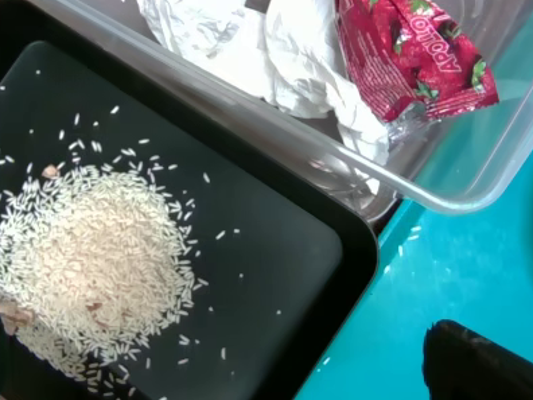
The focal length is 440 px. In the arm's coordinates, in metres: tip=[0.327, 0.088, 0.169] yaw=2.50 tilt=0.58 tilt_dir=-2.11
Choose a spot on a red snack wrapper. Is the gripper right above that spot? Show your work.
Red snack wrapper: at (415, 62)
Spot straight below the gripper: (235, 273)
Offset right in the picture ≈ 0.088 m
Offset up in the picture ≈ 0.106 m
Picture right, in the arm's axes = (cos(yaw), sin(yaw)) = (cos(2.50), sin(2.50)) = (-0.801, 0.598)
Picture up, in the arm's axes = (-sin(yaw), cos(yaw)) = (-0.598, -0.801)
Move = offset right × picture right + offset up × picture up = 0.088 × (-0.801, 0.598) + 0.106 × (-0.598, -0.801) = (-0.134, -0.032) m
Target = tip + move = (0.327, 0.088) + (-0.134, -0.032) = (0.193, 0.056) m
Length of the move = √((-0.134)² + (-0.032)²) = 0.138 m
Lined up (within 0.02 m)? 0.138 ≥ 0.02, so no
